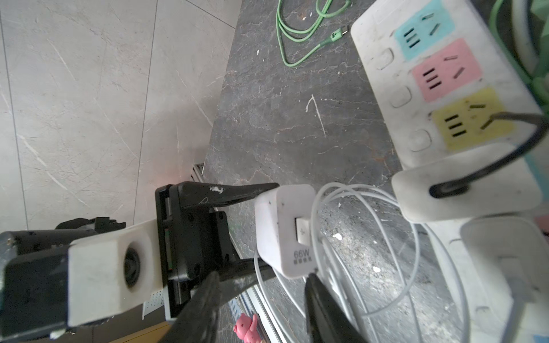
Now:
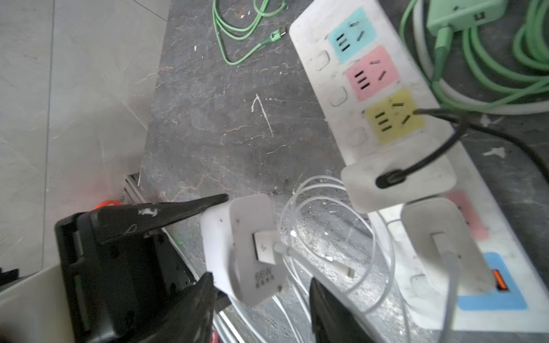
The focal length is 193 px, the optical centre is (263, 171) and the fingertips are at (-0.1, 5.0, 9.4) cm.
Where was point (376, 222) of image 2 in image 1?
[433, 238]
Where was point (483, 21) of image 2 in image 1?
out of view
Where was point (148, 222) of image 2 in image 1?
[216, 197]
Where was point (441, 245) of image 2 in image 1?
[509, 270]
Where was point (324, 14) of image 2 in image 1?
[392, 8]
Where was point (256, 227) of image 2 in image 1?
[298, 213]
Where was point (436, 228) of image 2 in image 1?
[506, 251]
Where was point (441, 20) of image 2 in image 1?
out of view
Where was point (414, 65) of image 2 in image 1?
[506, 58]
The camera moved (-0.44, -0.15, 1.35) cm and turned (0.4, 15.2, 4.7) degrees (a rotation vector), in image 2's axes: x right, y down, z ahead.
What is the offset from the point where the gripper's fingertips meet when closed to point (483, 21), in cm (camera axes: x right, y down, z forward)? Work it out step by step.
Match in image 1: out of view, so can't triangulate
Estimated depth ≈ 14.3 cm
Right of the camera ≈ 16.4 cm
Down from the camera ≈ -10.4 cm
From the fingertips = (right, down, depth) - fingertips = (16.4, -10.4, 14.3) - (-0.1, 5.0, 9.4) = (16.5, -15.4, 4.9) cm
Between the fingers? no
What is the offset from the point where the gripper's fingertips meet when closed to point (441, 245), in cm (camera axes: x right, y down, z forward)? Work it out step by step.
Match in image 1: (509, 270)
Lens distortion: small
Corrected for the turn = (509, 270) rotated by (-0.4, -15.2, -4.7) degrees = (412, 234)
Parallax in x = 412 - 441 = -29 px
Pixels from centre = 412 - 263 = 149 px
Depth = (focal length · move right - pixels from centre · move ahead) / parallax = (193 · (-0.44) - 149 · 1.35) / (-29) = (-84.92 - 201.15) / (-29) = -286.07 / (-29) = 9.9 cm
Right of the camera ≈ 9.2 cm
Down from the camera ≈ 3.5 cm
From the fingertips = (right, down, depth) - fingertips = (9.2, 3.5, 9.9) - (-0.1, 5.0, 9.4) = (9.3, -1.5, 0.5) cm
Between the fingers? no
